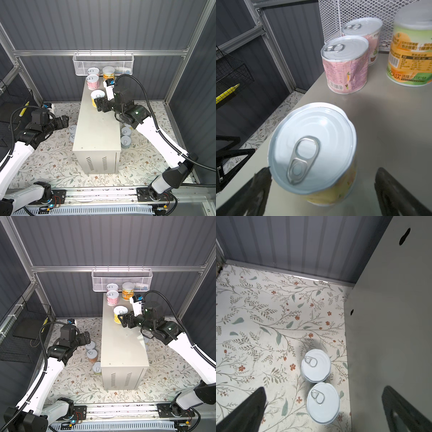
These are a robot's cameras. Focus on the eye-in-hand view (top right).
(1) i need the depth for the yellow can at x=313, y=142
[A] 4.8 centimeters
[B] 10.0 centimeters
[C] 2.3 centimeters
[D] 21.1 centimeters
Solution: [B]
(2) What distance is the spot at x=222, y=89 from the camera at?
[A] 44.4 centimeters
[B] 182.4 centimeters
[C] 90.0 centimeters
[D] 369.5 centimeters
Solution: [A]
(3) what's the real distance the yellow can at x=313, y=142 to the spot at x=384, y=116
[A] 18.1 centimeters
[B] 11.8 centimeters
[C] 27.9 centimeters
Solution: [B]
(4) Judging by depth only, is the spot at x=263, y=138 nearer to the viewer than the spot at x=419, y=156?
[A] Yes
[B] No
Solution: [B]
(5) From the viewpoint of this shot, is the spot at x=377, y=78 under 50 centimeters away?
[A] Yes
[B] No
Solution: [A]
